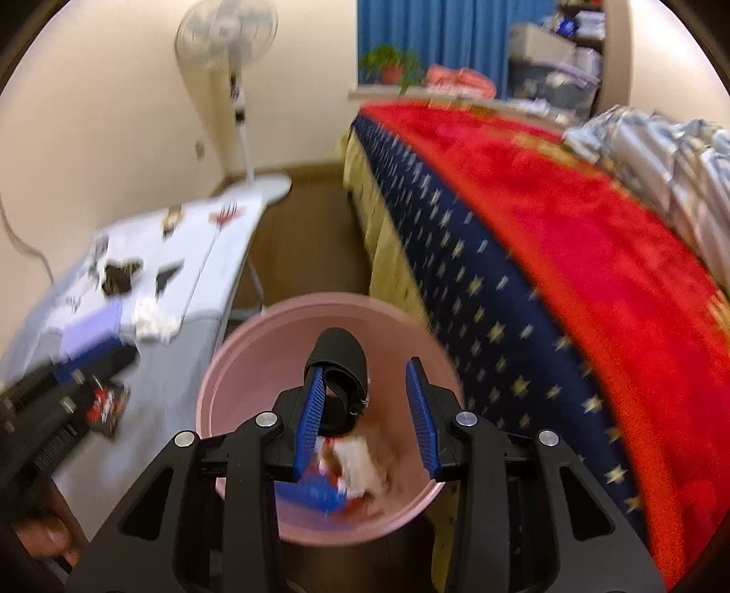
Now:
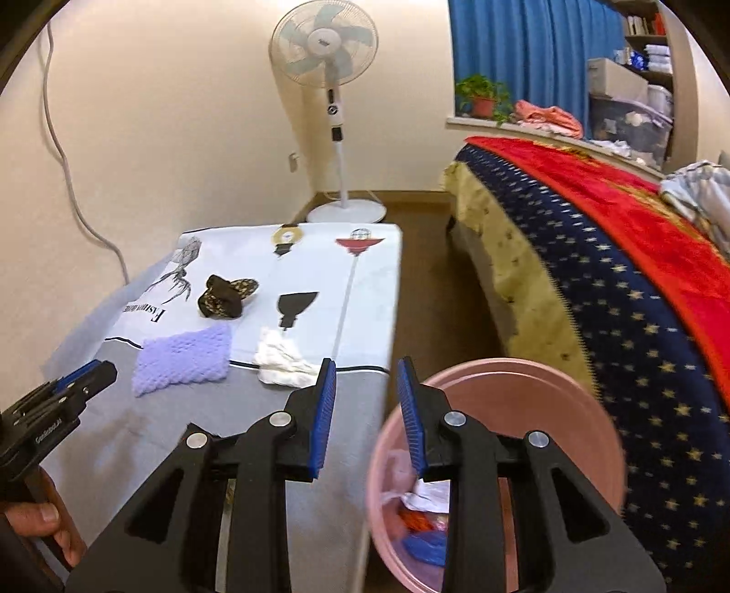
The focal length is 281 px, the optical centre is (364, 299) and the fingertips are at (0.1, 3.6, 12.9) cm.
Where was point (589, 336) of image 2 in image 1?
[416, 268]
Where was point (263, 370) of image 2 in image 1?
[137, 330]
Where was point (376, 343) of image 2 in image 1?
[214, 298]
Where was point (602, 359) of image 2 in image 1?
[427, 287]
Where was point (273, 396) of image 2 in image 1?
[143, 349]
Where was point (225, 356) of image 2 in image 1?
[116, 325]
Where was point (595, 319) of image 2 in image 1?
[418, 249]
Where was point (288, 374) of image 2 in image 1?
[151, 330]
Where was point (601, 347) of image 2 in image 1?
[425, 276]
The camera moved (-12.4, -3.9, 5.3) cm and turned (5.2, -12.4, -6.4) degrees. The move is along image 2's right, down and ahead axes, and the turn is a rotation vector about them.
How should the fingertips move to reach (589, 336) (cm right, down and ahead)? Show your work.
In image 1: (416, 268)
Lens distortion: too large to triangulate
Depth ≈ 23.3 cm
Right of the camera ≈ 24.8 cm
Down from the camera ≈ 4.1 cm
From the fingertips = (right, down, depth) - fingertips = (24.8, 4.1, 23.3) - (0.1, 3.6, 12.9) = (24.7, 0.5, 10.4) cm
Between the fingers? no
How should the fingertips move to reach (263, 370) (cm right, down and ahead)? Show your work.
In image 1: (137, 330)
Lens distortion: too large to triangulate
Depth ≈ 26.5 cm
Right of the camera ≈ -10.2 cm
Down from the camera ≈ 7.1 cm
From the fingertips = (right, down, depth) - fingertips = (-10.2, 7.1, 26.5) - (0.1, 3.6, 12.9) = (-10.3, 3.5, 13.6) cm
Between the fingers? no
